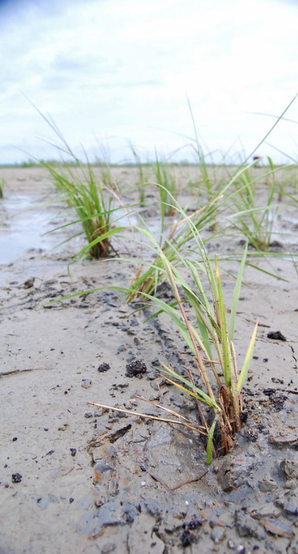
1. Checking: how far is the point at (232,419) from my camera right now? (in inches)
28.5 inches
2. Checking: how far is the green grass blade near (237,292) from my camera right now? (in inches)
30.7 inches
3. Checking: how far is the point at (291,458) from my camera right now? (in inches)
26.9 inches
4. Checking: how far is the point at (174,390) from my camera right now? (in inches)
31.6 inches
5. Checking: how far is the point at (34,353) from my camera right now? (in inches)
35.5 inches
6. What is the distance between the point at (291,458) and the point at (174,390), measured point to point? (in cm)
17.5 centimeters
